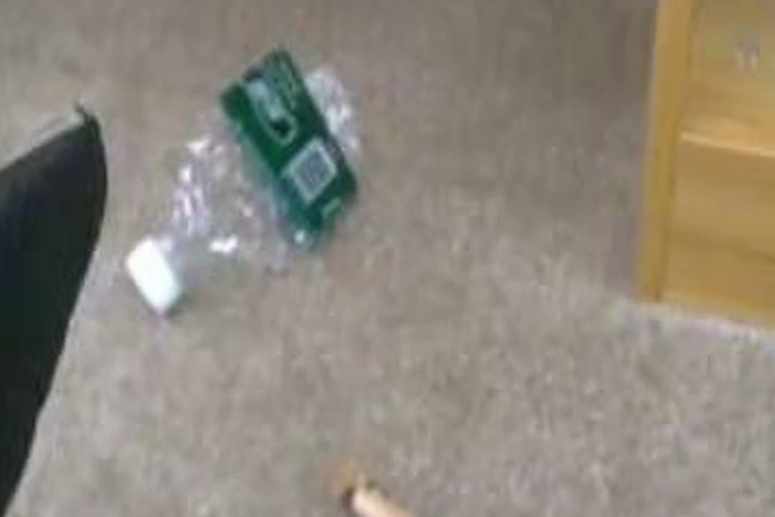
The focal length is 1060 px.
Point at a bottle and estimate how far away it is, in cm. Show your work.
Position in the image: (265, 182)
Opposite edges: (164, 315), (338, 80)
Size in pixels = sqrt((338 - 164)**2 + (315 - 80)**2) = 292 px
True size ~ 18.1 cm
Distance = focal length * true size / size in pixels = 1060 * 18.1 / 292 = 65.7 cm
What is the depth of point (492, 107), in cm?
71.2
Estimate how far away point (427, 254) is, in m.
0.63
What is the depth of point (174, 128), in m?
0.71
